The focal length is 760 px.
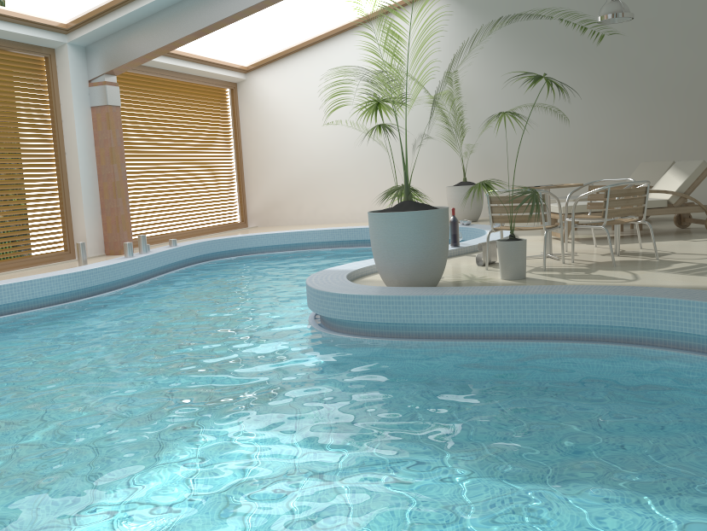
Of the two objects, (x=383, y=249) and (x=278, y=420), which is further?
(x=383, y=249)

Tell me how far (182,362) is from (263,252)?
7.52 m

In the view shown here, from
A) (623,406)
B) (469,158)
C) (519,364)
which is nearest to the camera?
(623,406)

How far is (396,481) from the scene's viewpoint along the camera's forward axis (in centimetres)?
299

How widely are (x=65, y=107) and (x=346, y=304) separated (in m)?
6.95

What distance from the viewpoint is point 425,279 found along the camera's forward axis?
598 centimetres

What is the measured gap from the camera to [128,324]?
6.82 m

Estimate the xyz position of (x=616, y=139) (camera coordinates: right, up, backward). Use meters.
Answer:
(4.61, 2.21, -13.28)

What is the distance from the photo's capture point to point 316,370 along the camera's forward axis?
4.77m

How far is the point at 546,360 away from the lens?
4669 mm

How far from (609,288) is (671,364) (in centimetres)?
84

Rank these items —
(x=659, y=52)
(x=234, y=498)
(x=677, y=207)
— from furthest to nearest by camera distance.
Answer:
1. (x=659, y=52)
2. (x=677, y=207)
3. (x=234, y=498)

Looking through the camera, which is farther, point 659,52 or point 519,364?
point 659,52

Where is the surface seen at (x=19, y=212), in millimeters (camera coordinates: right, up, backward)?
(-4580, 731, -10310)

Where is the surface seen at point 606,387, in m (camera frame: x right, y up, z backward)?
(1.35, -0.65, -4.05)

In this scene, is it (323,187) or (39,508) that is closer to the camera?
(39,508)

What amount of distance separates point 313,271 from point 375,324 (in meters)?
4.31

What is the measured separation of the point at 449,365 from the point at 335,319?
58.0 inches

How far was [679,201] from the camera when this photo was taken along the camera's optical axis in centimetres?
894

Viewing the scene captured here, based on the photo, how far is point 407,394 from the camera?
13.6 ft

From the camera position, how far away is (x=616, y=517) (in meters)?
2.58

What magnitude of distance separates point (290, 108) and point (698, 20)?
7.59 m

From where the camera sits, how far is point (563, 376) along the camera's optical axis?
14.1 feet
